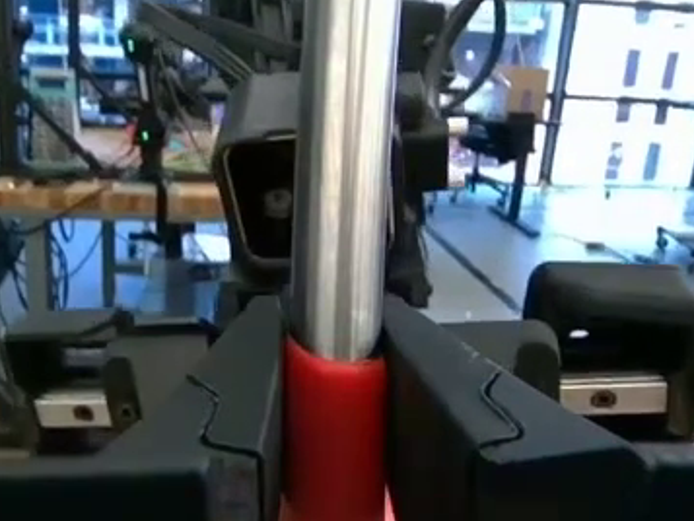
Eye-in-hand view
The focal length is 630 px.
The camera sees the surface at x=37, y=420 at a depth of 7.0 in.
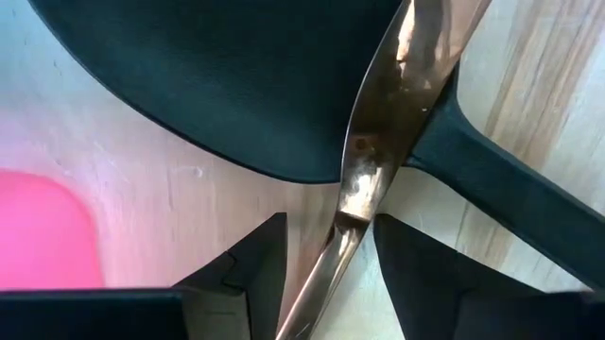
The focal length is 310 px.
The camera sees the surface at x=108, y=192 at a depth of 4.2 in.
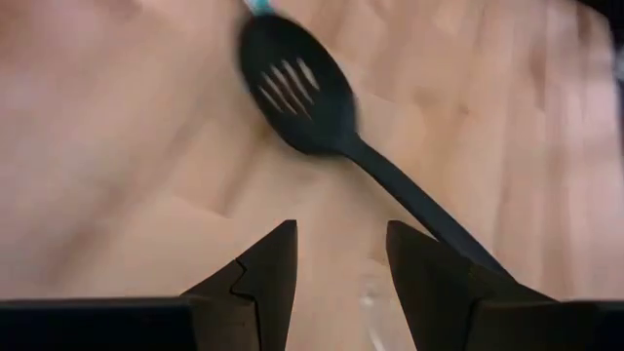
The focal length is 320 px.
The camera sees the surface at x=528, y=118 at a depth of 11.8 in.
